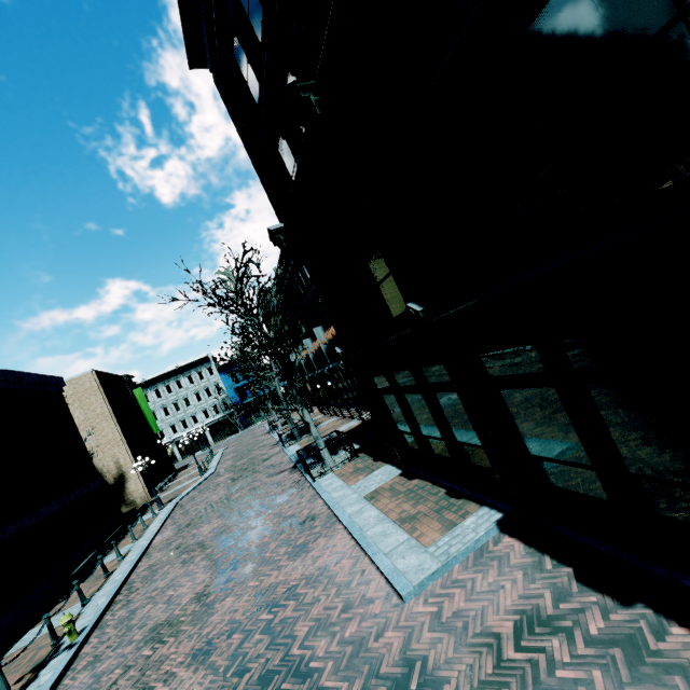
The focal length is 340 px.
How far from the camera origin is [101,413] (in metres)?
28.4

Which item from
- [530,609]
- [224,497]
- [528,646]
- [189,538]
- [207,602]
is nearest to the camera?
[528,646]

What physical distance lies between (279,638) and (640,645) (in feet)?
17.7

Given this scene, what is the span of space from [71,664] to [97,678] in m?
1.92

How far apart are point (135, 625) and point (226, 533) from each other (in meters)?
3.87

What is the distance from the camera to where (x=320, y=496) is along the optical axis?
11.8 metres

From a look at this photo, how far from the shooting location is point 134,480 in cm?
2833

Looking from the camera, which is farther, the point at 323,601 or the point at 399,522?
the point at 399,522

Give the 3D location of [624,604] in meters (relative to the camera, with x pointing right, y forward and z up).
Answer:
(3.33, 4.11, -3.09)

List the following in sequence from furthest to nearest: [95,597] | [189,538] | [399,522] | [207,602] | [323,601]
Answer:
[189,538]
[95,597]
[207,602]
[399,522]
[323,601]

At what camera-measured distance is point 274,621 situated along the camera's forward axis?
669 cm

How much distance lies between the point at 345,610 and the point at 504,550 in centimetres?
296

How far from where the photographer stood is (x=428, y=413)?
810cm

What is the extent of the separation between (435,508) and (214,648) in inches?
205

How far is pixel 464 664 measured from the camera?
4270 millimetres

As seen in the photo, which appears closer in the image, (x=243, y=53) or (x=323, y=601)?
(x=323, y=601)

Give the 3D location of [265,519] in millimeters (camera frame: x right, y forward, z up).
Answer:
(-2828, 12312, -6214)

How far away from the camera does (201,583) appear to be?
9.69m

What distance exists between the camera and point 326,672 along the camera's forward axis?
16.6 feet

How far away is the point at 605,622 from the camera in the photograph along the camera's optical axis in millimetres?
4004

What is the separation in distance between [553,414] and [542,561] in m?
2.36

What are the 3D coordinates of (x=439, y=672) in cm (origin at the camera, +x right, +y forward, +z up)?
(118, 432, -409)
